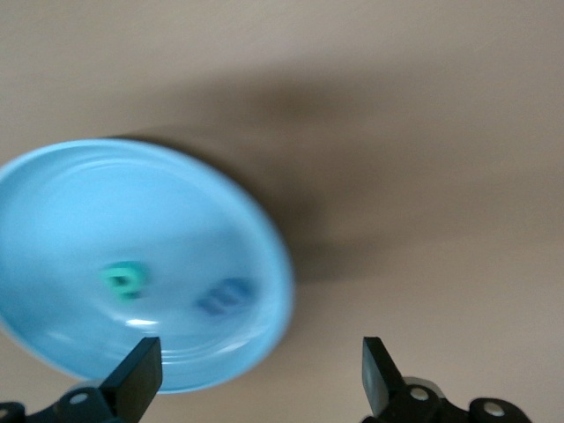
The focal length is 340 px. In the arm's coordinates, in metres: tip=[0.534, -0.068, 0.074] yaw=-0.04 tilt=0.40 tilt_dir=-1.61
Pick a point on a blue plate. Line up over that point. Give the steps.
Blue plate: at (53, 221)
Spot straight below the gripper: (268, 267)
Gap right in the image ≈ -0.137 m
Gap up in the image ≈ 0.029 m
Image right, in the arm's axes = (cos(yaw), sin(yaw)) = (cos(-0.04), sin(-0.04)) = (0.999, -0.040)
Image up, in the arm's axes = (-sin(yaw), cos(yaw)) = (0.040, 0.999)
Move = gap right · image right + gap up · image up = -0.137 · (0.999, -0.040) + 0.029 · (0.040, 0.999) = (-0.136, 0.034) m
Goal = tip + move = (0.534, -0.068) + (-0.136, 0.034) = (0.398, -0.034) m
Distance to move = √((-0.136)² + 0.034²) = 0.140 m
Lined up before the move (within 0.02 m)? 0.140 ≥ 0.02, so no
